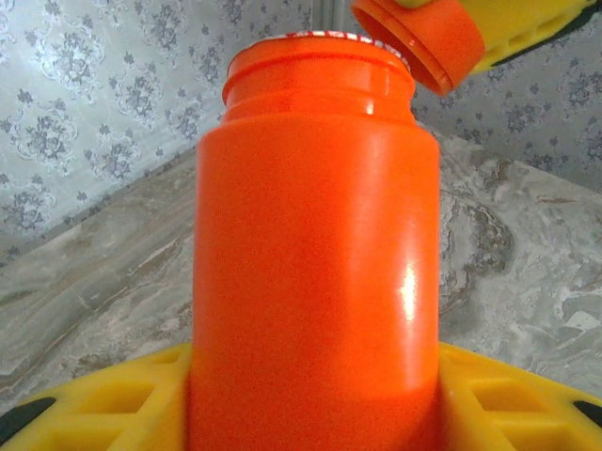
* **pixel 492,54 z-depth:** 6.1 inches
* **Euclidean distance the bottle near 315,254 to pixel 253,18:** 22.8 inches
* **the bottle near 315,254 observed depth:** 2.3 inches
* **pixel 210,201 distance from lens:** 2.6 inches
